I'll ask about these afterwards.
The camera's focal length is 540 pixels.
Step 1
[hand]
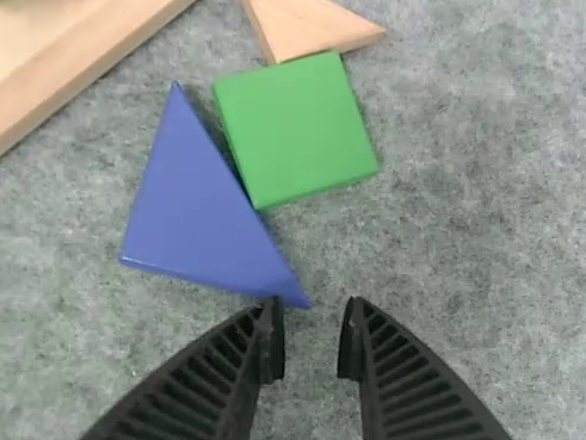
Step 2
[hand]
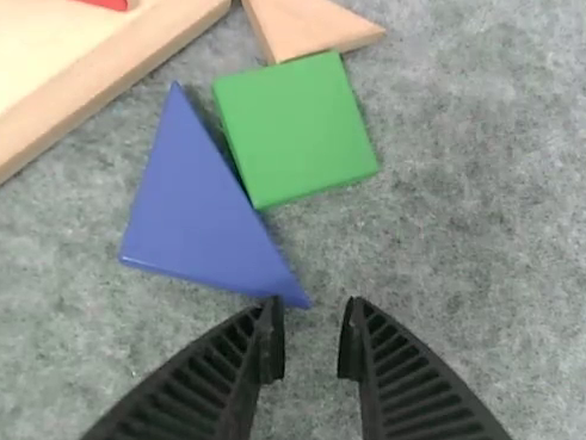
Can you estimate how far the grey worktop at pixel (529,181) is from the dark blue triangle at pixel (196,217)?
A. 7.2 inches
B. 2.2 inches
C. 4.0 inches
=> C
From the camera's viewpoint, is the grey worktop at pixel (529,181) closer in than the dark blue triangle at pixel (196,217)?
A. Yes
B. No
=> B
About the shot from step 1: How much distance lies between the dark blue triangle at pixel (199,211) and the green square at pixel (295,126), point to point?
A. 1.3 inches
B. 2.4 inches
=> A
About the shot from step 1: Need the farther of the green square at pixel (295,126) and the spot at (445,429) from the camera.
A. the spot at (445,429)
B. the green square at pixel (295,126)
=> B
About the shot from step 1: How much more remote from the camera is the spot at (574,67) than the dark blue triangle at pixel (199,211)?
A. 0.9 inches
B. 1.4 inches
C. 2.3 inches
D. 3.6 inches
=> B
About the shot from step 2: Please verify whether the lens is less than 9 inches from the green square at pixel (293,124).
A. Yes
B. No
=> A
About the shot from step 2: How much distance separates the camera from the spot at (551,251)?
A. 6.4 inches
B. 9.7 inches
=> A
